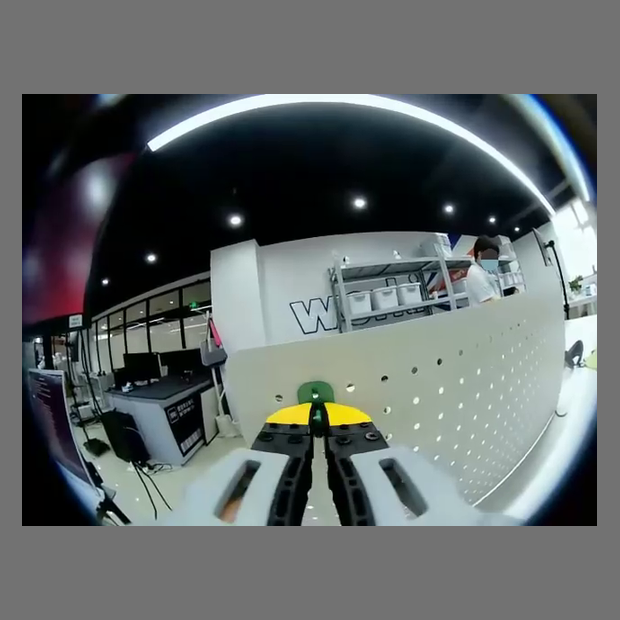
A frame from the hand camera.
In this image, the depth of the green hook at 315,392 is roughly 12 cm.
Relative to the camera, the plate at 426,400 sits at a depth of 12 cm.
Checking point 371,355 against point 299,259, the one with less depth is point 371,355.
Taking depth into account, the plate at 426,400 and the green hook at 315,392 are 9 cm apart.
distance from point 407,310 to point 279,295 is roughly 187 cm
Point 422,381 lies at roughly 13 cm from the camera.
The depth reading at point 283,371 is 13 cm.
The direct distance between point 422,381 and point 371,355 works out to 5 cm.
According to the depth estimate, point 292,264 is 268 cm from the camera.
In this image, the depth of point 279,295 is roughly 262 cm.
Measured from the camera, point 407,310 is 259 cm away.
